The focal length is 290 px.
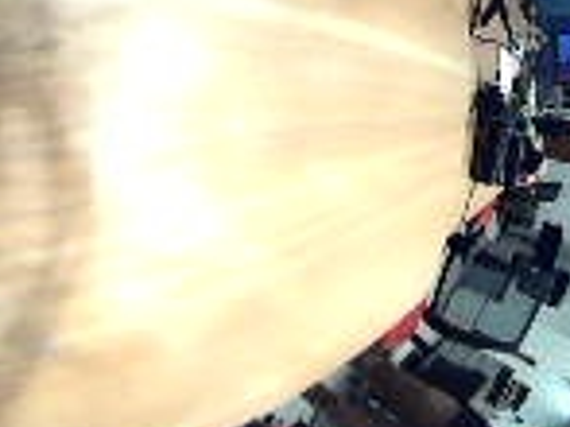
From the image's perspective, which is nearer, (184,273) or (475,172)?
(184,273)

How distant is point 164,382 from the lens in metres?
0.162

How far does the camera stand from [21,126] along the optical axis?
2.90 inches

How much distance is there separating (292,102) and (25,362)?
19.8 centimetres

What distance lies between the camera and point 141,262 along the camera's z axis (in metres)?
0.126

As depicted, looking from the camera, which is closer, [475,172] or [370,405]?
[475,172]

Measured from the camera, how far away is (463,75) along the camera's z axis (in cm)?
32.0

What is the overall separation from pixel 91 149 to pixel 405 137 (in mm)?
242

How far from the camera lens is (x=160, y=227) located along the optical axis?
0.127 m

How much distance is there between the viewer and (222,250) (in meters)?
0.155

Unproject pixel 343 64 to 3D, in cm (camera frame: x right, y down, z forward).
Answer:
(4.1, -9.2, 17.2)

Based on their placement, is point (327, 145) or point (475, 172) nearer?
point (327, 145)

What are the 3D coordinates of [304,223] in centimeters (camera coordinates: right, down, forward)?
(1.3, 0.7, 19.1)

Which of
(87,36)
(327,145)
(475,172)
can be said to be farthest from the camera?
(475,172)

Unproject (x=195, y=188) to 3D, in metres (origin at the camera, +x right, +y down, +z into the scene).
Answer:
(-0.042, -0.011, 0.132)

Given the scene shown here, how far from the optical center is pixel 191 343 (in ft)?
0.540

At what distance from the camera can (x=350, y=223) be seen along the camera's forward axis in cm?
22.8

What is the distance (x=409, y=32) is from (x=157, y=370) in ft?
1.021

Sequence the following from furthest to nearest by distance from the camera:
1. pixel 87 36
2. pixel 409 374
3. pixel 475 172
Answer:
1. pixel 409 374
2. pixel 475 172
3. pixel 87 36

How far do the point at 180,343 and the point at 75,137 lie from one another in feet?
0.420

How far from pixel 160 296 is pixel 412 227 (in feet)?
0.876

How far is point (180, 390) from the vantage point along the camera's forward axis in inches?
6.82

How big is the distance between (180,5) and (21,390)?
0.695 ft
